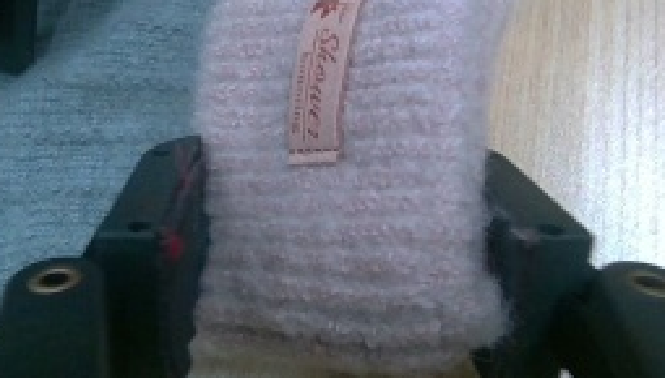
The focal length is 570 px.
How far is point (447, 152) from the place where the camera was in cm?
7.9

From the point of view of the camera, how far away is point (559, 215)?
78 millimetres

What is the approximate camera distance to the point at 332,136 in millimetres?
90

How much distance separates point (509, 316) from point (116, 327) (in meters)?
0.051

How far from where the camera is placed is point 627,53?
0.124 meters

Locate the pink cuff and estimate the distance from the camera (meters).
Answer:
(340, 194), 0.083 meters

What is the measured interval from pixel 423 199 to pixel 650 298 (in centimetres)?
2.8

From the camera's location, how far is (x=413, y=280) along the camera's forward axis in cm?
7.7

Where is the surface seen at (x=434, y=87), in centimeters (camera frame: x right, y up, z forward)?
(1.4, 1.5, 8.4)

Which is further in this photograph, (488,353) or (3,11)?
(3,11)

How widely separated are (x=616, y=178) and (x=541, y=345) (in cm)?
5.0

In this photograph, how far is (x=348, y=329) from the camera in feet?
0.267

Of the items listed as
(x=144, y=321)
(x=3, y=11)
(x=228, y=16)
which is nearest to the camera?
(x=144, y=321)

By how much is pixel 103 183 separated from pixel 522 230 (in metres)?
0.083

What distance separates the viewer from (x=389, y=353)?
0.080 meters

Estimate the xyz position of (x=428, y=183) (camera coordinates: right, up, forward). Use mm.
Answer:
(13, 1, 79)

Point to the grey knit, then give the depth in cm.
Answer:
(37, 129), 12.8 cm

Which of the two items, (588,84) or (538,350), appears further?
(588,84)

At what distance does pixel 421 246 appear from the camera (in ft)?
0.255
